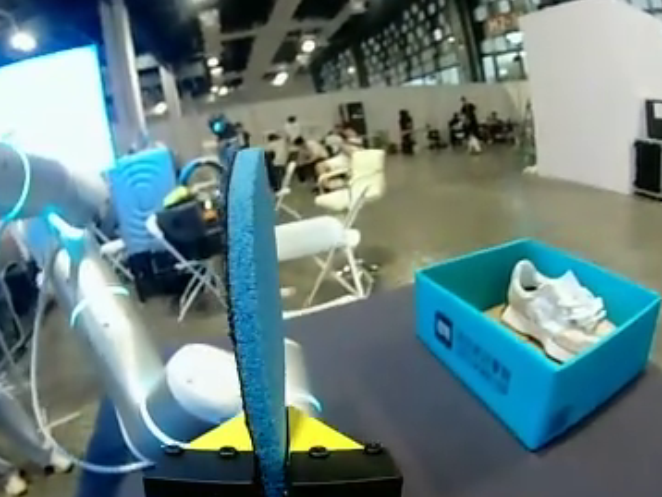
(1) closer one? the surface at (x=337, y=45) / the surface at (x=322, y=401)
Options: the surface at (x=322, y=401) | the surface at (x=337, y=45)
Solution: the surface at (x=322, y=401)
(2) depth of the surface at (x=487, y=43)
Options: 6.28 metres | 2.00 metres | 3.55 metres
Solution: 6.28 metres
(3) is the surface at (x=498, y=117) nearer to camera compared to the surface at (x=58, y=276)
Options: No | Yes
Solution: No
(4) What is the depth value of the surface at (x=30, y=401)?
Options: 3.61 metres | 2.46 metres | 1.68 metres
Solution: 1.68 metres
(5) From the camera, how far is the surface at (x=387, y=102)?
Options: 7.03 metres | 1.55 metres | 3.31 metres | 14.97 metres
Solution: 7.03 metres
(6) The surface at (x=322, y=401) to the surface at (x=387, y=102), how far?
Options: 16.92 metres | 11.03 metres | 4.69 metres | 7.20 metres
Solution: 7.20 metres
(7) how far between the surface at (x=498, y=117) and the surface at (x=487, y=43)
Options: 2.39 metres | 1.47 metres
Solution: 1.47 metres
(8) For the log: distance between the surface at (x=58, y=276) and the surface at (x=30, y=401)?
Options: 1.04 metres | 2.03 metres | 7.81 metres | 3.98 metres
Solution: 2.03 metres
